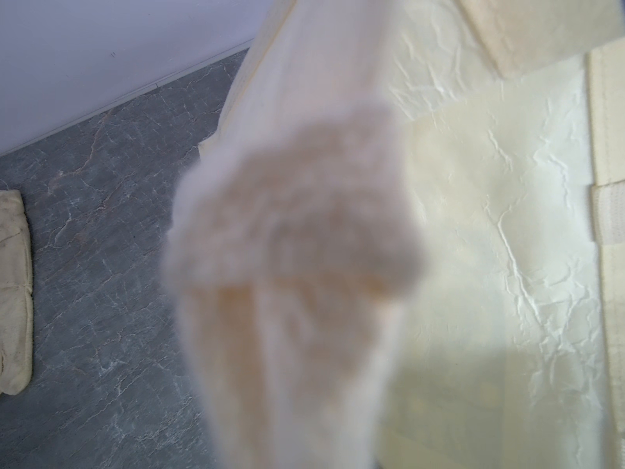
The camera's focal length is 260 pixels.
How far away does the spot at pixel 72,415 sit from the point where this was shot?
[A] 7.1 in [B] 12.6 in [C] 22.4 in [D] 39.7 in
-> [B]
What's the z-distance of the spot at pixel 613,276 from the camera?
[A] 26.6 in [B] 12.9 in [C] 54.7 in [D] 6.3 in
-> [D]
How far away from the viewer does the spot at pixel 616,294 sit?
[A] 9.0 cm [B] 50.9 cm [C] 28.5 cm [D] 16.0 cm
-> [D]
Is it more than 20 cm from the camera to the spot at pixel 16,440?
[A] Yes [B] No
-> [A]
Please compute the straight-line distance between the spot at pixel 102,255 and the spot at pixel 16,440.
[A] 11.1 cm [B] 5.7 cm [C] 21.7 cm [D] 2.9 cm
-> [C]
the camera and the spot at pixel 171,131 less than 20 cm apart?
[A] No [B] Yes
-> [A]
